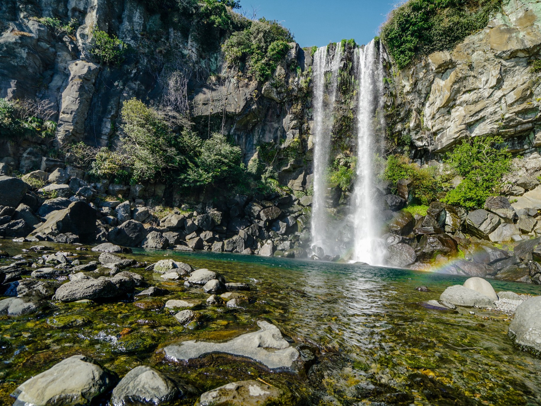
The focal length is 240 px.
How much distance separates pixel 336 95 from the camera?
81.0 feet

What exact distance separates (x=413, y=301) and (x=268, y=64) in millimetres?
25886

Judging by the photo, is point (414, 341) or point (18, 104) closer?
point (414, 341)

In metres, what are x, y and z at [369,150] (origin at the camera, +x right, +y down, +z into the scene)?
(10.55, -5.56, 24.73)

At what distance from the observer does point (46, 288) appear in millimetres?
4554

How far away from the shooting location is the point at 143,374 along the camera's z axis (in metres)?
2.12

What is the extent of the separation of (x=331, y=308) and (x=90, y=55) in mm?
31699

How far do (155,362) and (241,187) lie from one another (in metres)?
21.3

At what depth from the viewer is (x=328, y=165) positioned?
84.5ft

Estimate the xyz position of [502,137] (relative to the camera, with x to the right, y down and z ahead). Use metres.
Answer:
(18.46, -5.23, 18.17)

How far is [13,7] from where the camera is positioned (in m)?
22.3

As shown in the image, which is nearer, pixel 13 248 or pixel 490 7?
pixel 13 248

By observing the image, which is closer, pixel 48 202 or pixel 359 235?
pixel 48 202

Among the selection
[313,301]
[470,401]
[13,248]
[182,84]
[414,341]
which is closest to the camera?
[470,401]

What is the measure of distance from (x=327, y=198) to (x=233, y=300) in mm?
19924

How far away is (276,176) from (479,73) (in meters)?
18.6

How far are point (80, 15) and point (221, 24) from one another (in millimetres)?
13789

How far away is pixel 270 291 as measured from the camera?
6.36 meters

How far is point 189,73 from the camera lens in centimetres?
2653

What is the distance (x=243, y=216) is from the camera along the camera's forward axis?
22.6 metres

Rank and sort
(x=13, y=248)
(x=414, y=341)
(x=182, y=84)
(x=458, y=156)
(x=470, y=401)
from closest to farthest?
(x=470, y=401) < (x=414, y=341) < (x=13, y=248) < (x=458, y=156) < (x=182, y=84)

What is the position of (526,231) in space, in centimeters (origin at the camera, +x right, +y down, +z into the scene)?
(1603, 177, 1428)

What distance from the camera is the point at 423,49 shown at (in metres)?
19.9
